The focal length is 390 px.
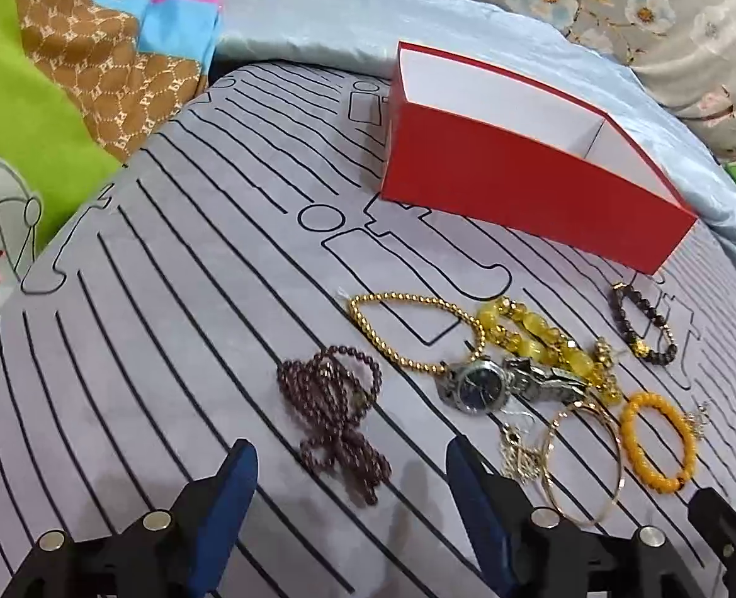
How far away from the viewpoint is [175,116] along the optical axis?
27.0 cm

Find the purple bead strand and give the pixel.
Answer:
(337, 424)

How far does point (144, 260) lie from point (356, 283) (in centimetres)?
10.6

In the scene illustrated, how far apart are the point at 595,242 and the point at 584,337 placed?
3.24 inches

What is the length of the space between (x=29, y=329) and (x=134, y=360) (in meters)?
0.067

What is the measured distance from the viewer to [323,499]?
0.122 metres

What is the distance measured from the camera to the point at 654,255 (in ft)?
0.769

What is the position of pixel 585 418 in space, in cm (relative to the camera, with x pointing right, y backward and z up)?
(10.8, -16.2, -5.5)

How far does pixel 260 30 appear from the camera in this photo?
0.355 meters

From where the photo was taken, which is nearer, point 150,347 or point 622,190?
point 150,347

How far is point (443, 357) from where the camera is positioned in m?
0.168

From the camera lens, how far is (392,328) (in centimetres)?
17.2

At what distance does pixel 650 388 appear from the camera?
18.1cm

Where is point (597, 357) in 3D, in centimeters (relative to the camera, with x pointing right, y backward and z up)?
(12.5, -18.2, -2.8)

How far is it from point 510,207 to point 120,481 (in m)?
0.246

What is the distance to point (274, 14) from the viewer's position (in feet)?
1.380

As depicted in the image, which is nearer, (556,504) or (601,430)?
(556,504)

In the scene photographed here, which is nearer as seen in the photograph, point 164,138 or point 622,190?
point 622,190
